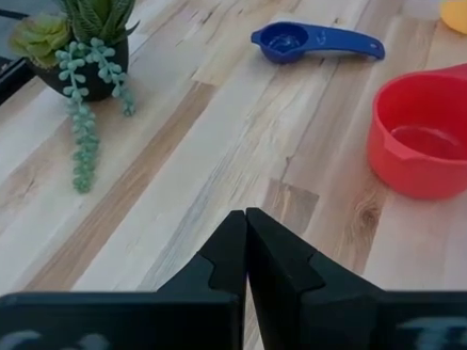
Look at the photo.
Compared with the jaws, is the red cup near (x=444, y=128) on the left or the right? Right
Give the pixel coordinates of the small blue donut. This image doesn't seem to have a small blue donut in it.
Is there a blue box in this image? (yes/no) No
